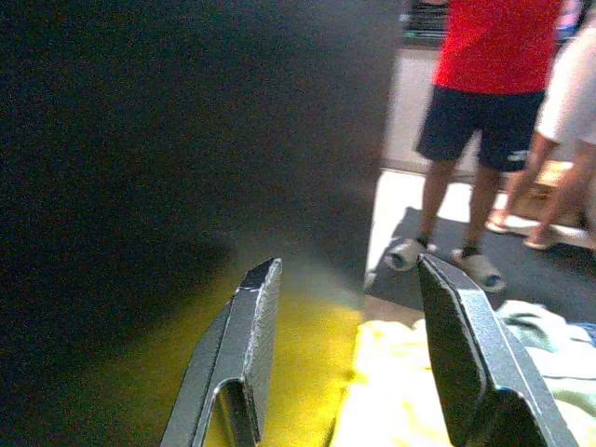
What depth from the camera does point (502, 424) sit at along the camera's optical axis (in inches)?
2.61

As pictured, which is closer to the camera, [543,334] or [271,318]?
[271,318]

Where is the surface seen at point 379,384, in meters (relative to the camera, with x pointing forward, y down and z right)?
(0.415, 0.172, 0.086)

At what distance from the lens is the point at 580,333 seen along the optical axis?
35.6cm

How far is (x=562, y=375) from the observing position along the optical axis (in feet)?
1.103

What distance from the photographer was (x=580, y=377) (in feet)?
1.097

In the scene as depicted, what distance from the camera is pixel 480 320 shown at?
0.077 metres

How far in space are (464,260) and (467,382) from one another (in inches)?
57.78

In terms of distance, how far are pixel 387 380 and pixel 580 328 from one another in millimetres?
194

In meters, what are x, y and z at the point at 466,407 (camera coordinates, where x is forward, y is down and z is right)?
(0.073, 0.035, 0.032)

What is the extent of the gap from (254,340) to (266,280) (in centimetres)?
1.9

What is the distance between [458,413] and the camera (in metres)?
0.077

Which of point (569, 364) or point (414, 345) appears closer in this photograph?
point (569, 364)

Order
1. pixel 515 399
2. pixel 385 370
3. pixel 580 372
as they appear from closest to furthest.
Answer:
pixel 515 399 < pixel 580 372 < pixel 385 370

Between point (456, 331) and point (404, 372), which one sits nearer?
point (456, 331)

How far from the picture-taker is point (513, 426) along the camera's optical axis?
64mm

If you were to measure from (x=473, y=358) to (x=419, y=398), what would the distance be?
0.354 metres

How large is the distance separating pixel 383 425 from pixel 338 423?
44 millimetres

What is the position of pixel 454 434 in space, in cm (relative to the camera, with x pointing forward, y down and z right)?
(7.9, 4.3, 3.2)

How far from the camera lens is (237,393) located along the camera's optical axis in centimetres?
6.8

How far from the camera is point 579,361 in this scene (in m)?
0.341

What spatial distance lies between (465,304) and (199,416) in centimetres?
5.6

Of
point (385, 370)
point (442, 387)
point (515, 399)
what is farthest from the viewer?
point (385, 370)
